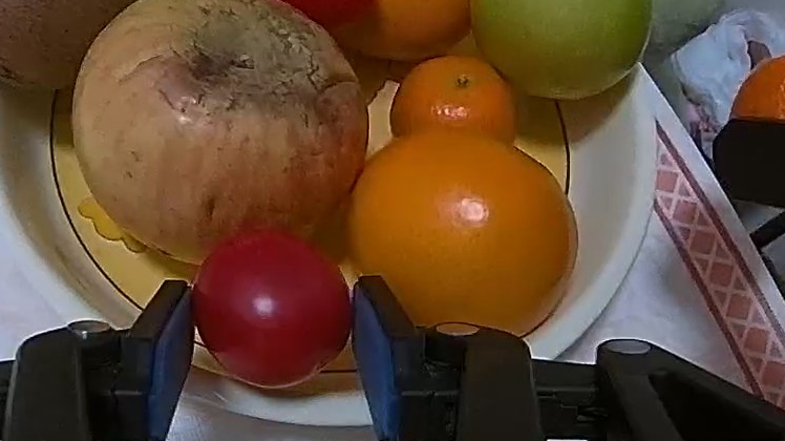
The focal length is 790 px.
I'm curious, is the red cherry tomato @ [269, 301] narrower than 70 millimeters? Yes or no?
Yes

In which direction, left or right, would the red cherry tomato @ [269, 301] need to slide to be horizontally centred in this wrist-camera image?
Right

